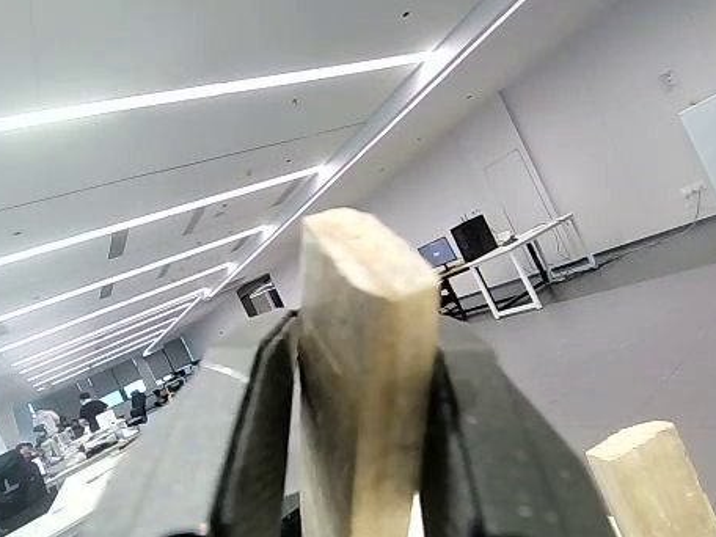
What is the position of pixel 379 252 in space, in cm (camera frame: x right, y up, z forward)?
(0.3, 0.2, 7.4)

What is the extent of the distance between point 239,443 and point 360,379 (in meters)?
0.02

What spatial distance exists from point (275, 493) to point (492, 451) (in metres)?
0.03

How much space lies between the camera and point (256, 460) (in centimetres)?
6.2

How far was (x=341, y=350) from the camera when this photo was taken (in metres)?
0.07

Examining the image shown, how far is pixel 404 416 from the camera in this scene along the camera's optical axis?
7.1 cm

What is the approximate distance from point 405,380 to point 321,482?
33 millimetres

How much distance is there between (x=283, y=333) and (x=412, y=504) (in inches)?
1.44

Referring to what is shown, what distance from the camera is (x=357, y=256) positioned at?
0.07 metres

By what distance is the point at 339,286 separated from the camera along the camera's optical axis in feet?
0.23

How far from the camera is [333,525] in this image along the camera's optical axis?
8.5 centimetres

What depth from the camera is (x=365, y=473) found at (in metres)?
0.07

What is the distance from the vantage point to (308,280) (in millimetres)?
82

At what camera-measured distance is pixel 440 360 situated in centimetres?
7.1

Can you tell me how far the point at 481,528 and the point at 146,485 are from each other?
0.04 metres

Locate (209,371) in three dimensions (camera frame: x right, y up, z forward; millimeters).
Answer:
(-22, -15, 69)

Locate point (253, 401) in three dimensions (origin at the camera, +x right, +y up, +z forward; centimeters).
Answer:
(-1.4, -1.8, 6.5)
